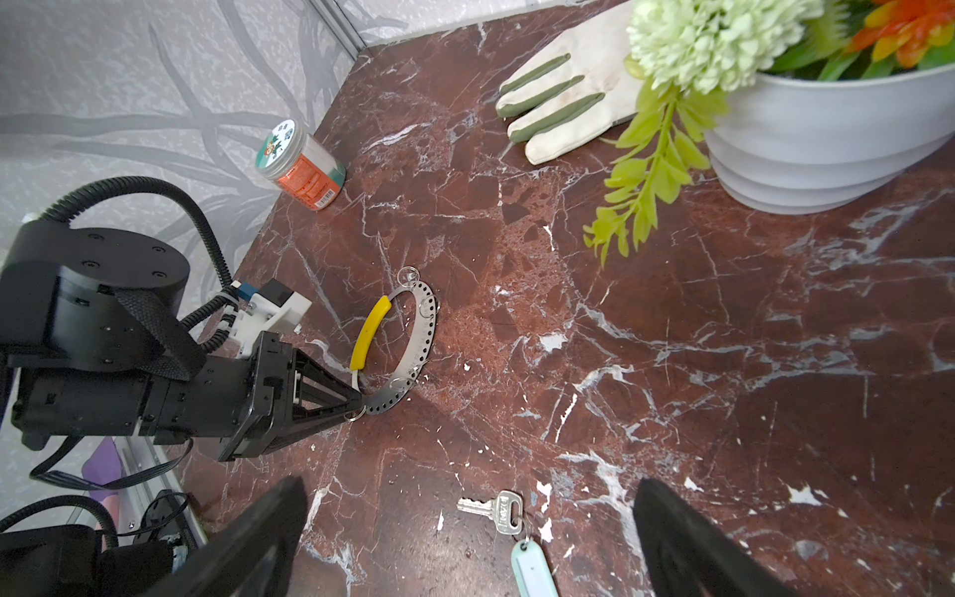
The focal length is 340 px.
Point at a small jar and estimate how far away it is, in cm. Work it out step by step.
Pixel: (293, 160)
Opposite edges: (283, 189), (319, 144)
Apparent span = sqrt((319 - 283)^2 + (189 - 144)^2) = 58 px
Real span ≈ 7.6 cm
Distance = focal length * real span / apparent span = 340 * 7.6 / 58 = 44.6 cm
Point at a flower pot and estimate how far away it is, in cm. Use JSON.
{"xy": [811, 144], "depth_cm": 15.8}
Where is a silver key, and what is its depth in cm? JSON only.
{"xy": [495, 508], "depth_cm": 24.6}
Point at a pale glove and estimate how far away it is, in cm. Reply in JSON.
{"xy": [578, 88], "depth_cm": 32.7}
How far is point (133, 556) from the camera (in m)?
0.339
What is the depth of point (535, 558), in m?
0.220
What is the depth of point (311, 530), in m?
0.317
